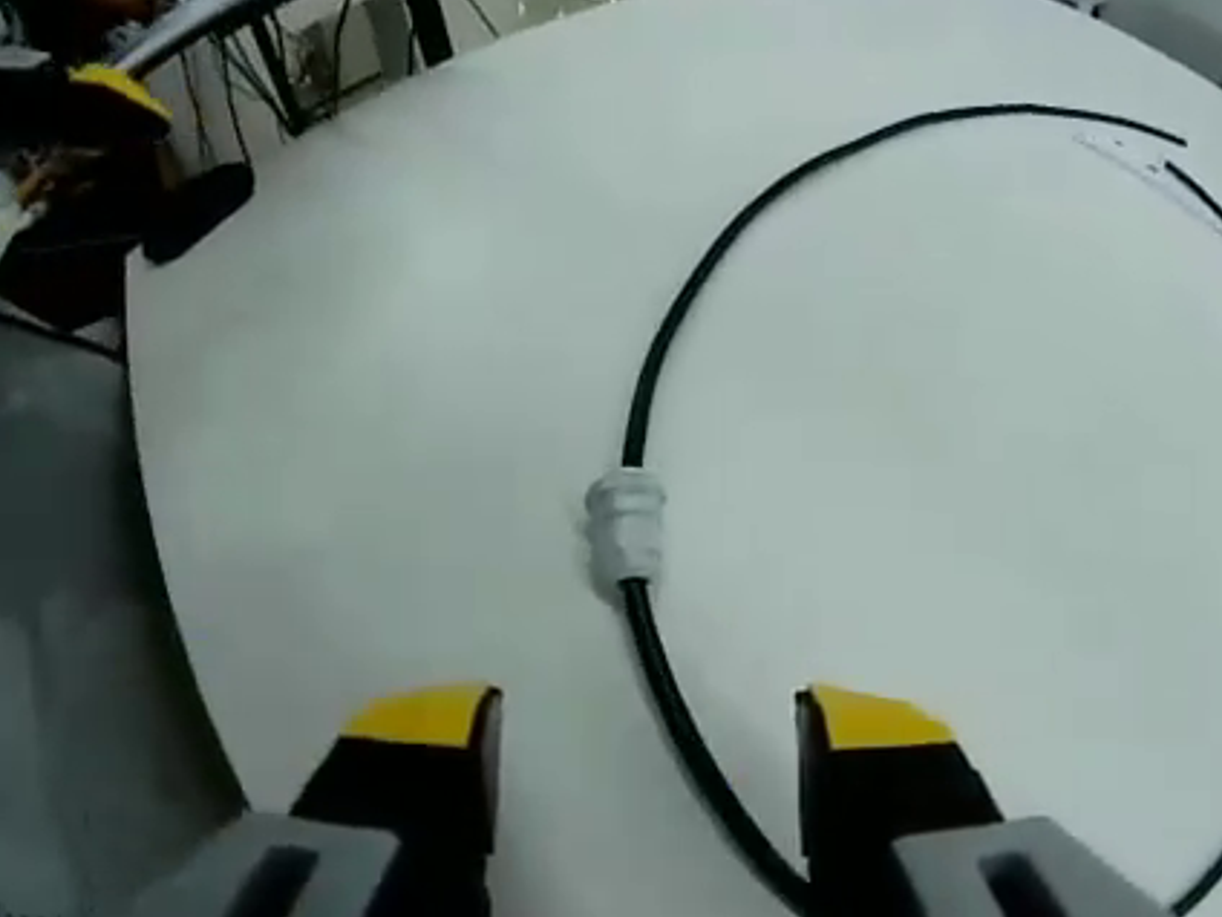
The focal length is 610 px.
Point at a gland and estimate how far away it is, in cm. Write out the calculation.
Location: (623, 529)
Edge pixels: (586, 537), (661, 537)
Span in pixels = 661 − 586 = 75 px
Actual span ≈ 2.2 cm
Distance = focal length × actual span ÷ span in pixels = 610 × 2.2 ÷ 75 = 17.9 cm
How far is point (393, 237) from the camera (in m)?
0.28
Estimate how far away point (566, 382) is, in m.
0.22
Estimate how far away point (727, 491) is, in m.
0.19
